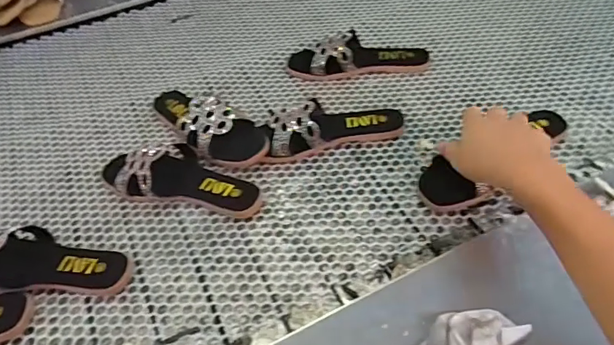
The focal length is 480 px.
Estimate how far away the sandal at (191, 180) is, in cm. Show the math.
Edge pixels: (101, 172), (262, 199)
Actual span ~ 22.6 cm
Apparent span = sqrt((262 - 101)**2 + (199 - 172)**2) = 163 px
Depth = focal length * actual span / apparent span = 480 * 22.6 / 163 = 66.6 cm
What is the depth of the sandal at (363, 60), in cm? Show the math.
Edge pixels: (286, 67), (429, 52)
Actual span ~ 24.7 cm
Apparent span = sqrt((429 - 286)**2 + (67 - 52)**2) = 144 px
Depth = focal length * actual span / apparent span = 480 * 24.7 / 144 = 82.3 cm
